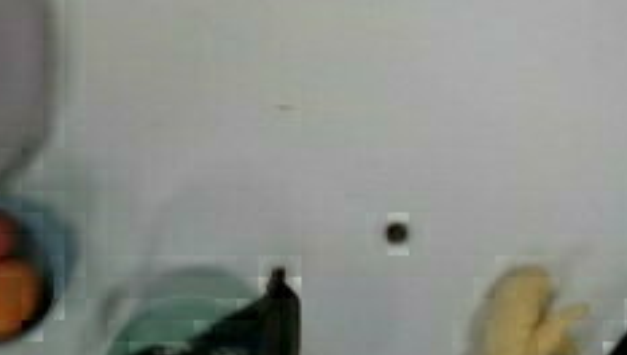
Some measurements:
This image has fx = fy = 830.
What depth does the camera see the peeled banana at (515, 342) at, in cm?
52cm.
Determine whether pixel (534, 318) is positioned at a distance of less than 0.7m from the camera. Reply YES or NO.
YES.
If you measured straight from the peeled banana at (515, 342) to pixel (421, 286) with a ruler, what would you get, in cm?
7cm.
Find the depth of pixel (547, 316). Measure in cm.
53cm.
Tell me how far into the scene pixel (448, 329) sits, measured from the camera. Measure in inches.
21in.
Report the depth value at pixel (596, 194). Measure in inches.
20in.
